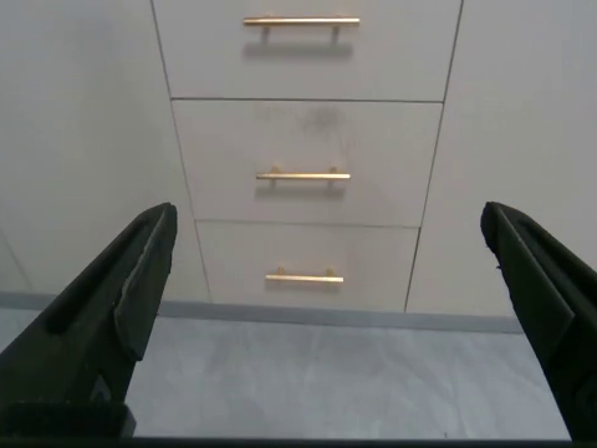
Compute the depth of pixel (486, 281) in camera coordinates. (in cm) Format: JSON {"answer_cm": 77.6}
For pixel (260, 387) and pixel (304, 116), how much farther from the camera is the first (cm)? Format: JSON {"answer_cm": 19.1}
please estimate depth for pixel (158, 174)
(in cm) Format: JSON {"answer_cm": 65.6}
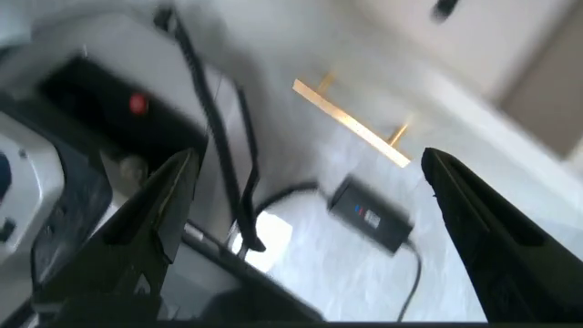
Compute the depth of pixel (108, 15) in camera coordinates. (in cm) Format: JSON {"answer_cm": 49.9}
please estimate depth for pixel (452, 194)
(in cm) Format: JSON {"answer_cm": 10.6}
